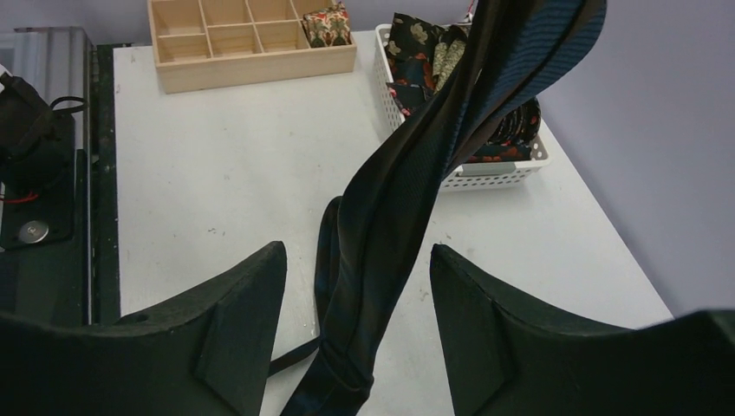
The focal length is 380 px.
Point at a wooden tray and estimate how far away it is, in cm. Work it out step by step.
Position in the image: (228, 42)
Edges: (153, 46), (355, 46)
Size in the image = 355 − 153 = 202 px
Actual size ≈ 31.1 cm
Depth = focal length × actual size ÷ size in the image = 380 × 31.1 ÷ 202 = 58.5 cm
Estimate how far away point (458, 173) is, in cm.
50.4
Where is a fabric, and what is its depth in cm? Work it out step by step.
Position in the image: (325, 23)
Edges: (306, 36), (348, 22)
Size in the image = √((348 − 306)² + (36 − 22)²) = 44 px
Actual size ≈ 7.4 cm
Depth = focal length × actual size ÷ size in the image = 380 × 7.4 ÷ 44 = 63.9 cm
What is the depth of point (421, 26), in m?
0.595
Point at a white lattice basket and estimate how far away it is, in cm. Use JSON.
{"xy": [473, 177], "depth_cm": 53.5}
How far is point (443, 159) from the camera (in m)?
0.104
